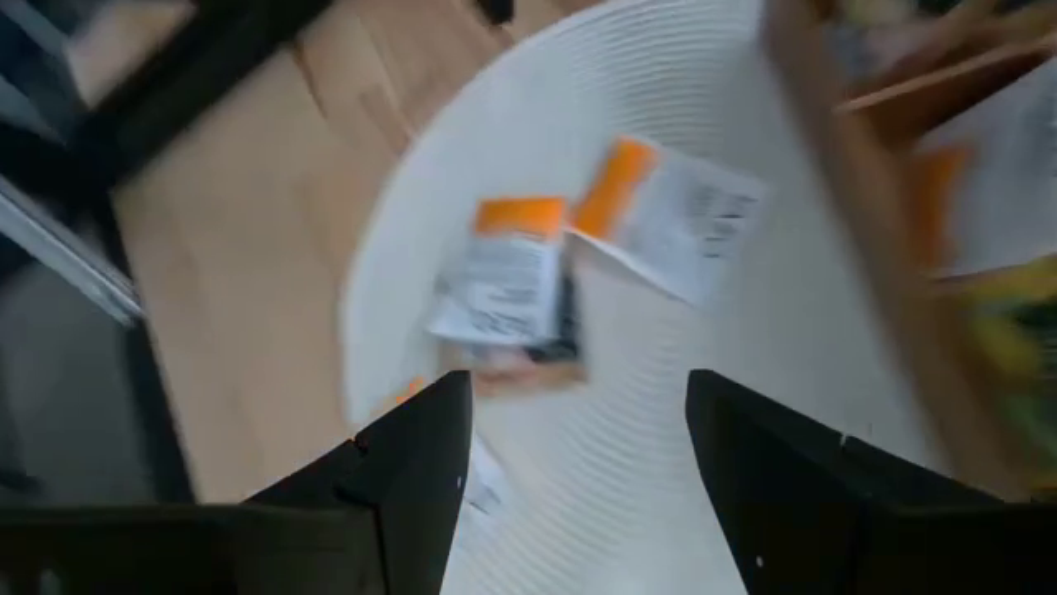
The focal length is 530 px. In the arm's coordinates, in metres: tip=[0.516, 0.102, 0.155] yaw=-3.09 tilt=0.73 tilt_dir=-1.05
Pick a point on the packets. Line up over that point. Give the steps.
Packets: at (514, 288)
Spot straight below the gripper: (681, 424)
Error right in the picture: about -0.079 m
Error up in the picture: about 0.071 m
Picture right, in the arm's axes = (cos(yaw), sin(yaw)) = (cos(-3.09), sin(-3.09)) = (-0.999, -0.052)
Picture up, in the arm's axes = (-sin(yaw), cos(yaw)) = (0.052, -0.999)
Move = error right * picture right + error up * picture up = -0.079 * (-0.999, -0.052) + 0.071 * (0.052, -0.999) = (0.083, -0.067) m
New position = tip + move = (0.516, 0.102) + (0.083, -0.067) = (0.599, 0.035) m
Length of the move = sqrt(0.083^2 + (-0.067)^2) = 0.107 m
Lined up before moving (within 0.02 m)? 0.107 >= 0.02, so no
